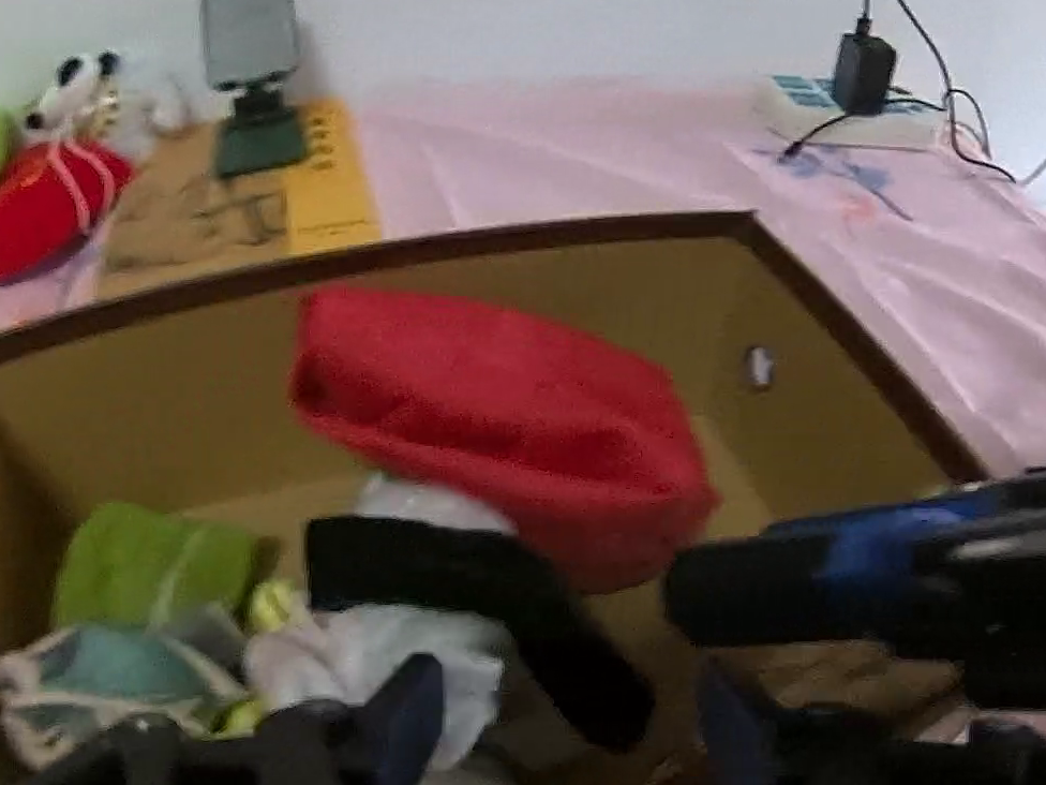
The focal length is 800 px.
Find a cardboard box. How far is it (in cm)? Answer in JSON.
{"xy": [151, 400], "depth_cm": 26.6}
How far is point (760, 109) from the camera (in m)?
0.64
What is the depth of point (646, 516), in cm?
23.3
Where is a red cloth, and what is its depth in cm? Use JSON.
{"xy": [513, 410], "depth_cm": 23.6}
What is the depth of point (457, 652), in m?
0.19
